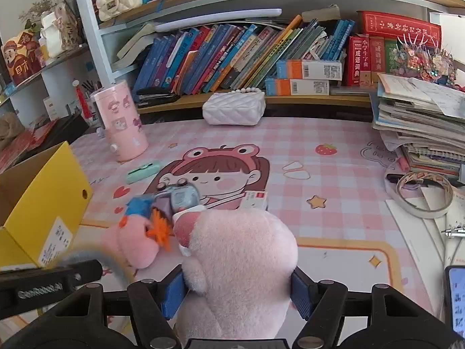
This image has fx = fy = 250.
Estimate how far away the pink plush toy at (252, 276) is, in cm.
12.0
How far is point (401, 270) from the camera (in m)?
0.21
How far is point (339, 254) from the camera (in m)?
0.25
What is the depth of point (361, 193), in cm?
30.9
